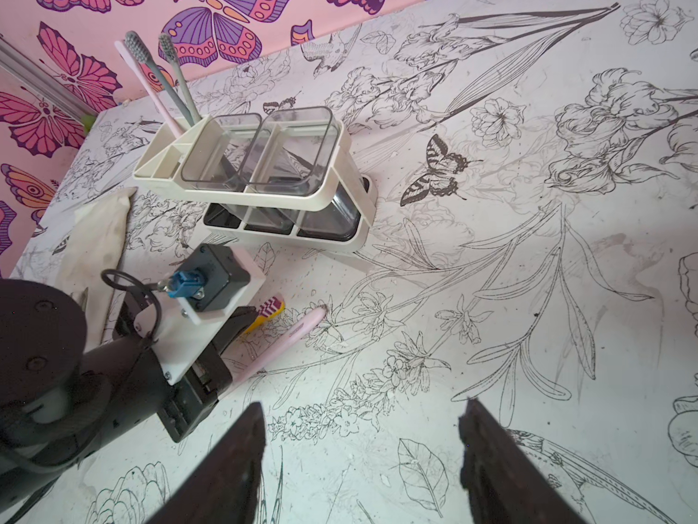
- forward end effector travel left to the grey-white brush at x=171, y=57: 26.4 cm.
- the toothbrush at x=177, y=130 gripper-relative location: 20.9 cm to the left, 3.6 cm up and 29.9 cm forward.
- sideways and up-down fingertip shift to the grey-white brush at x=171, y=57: 17.8 cm to the left and 10.1 cm up.
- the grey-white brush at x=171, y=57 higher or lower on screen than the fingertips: Higher.
